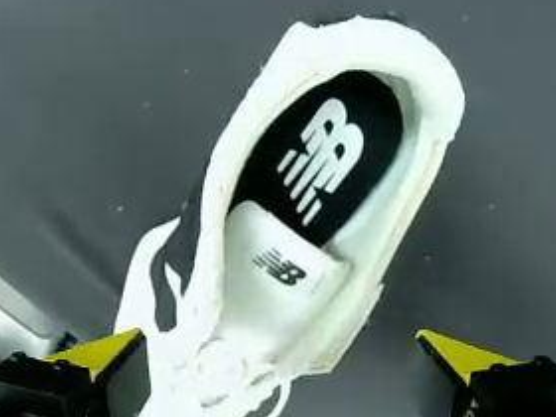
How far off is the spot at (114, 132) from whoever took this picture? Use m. 0.238
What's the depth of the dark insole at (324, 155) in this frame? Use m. 0.192
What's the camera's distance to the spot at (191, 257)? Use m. 0.173
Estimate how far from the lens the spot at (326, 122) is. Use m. 0.186
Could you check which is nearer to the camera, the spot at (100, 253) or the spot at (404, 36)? spot at (404, 36)
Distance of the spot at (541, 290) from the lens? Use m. 0.267
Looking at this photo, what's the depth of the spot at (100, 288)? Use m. 0.270
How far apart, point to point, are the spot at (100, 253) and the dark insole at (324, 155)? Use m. 0.165
